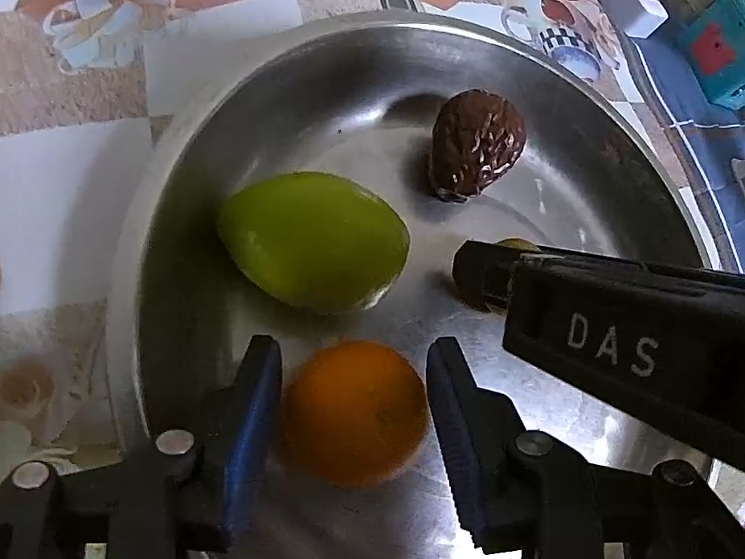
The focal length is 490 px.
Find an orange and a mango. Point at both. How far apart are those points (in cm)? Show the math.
Orange: at (355, 413), depth ≈ 10.9 cm
Mango: at (315, 239), depth ≈ 12.7 cm
Gap across the image ≈ 4.1 cm
Depth gap = 12.7 - 10.9 = 1.8 cm
Total distance = √(gap across the image² + depth gap²) = √(4.1² + 1.8²) = 4.5 cm
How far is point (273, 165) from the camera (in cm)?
16.0
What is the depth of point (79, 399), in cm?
11.7
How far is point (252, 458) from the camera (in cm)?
8.3
